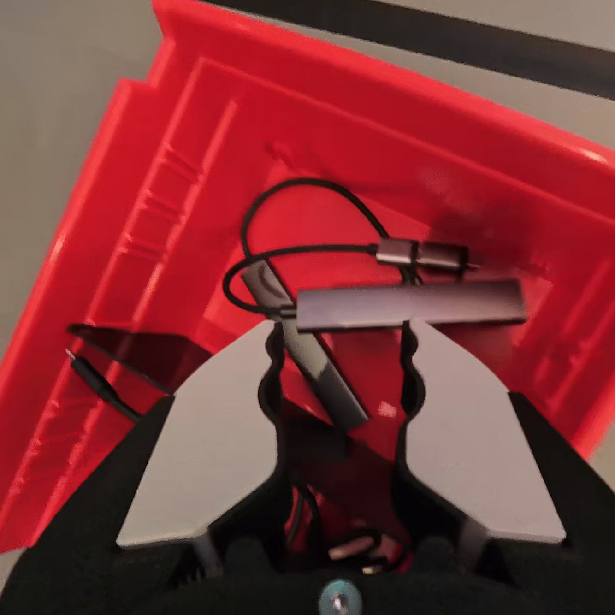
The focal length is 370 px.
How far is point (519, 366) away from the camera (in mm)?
179

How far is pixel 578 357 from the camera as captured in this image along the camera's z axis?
12.2 cm

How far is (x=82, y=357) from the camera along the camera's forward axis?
18.8 centimetres

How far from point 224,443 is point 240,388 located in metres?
0.018

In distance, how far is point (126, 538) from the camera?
0.062m

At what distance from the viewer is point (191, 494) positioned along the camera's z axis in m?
0.068

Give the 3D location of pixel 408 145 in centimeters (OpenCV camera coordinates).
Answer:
(4.2, -6.4, 15.4)

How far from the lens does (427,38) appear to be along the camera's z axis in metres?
0.231

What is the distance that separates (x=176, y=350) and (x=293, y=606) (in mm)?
189

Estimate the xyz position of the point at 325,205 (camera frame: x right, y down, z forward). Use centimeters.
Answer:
(1.3, -6.2, 24.0)

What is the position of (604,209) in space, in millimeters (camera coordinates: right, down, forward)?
(101, -33, 119)

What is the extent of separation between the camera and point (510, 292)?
0.535 ft

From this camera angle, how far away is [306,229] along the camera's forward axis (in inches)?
9.57

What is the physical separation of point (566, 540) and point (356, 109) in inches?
6.08

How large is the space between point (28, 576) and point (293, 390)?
0.589 ft

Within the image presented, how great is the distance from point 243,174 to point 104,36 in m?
0.183

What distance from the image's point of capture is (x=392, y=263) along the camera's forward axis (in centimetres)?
20.7
